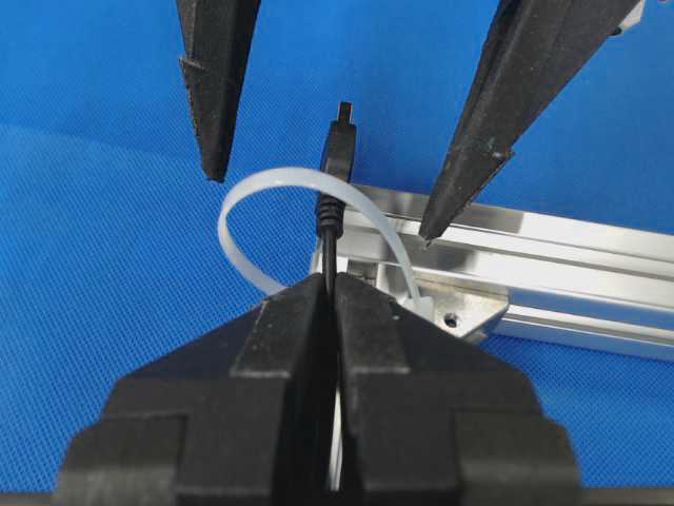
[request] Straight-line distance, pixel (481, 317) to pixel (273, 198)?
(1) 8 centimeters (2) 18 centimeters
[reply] (1) 8 centimeters
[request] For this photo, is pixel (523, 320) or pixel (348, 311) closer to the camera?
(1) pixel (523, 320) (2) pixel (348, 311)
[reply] (2) pixel (348, 311)
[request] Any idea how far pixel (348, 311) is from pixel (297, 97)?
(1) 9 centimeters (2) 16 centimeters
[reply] (2) 16 centimeters
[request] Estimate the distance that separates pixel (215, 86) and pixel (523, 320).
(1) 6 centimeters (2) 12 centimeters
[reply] (2) 12 centimeters
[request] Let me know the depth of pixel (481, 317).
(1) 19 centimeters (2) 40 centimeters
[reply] (1) 19 centimeters
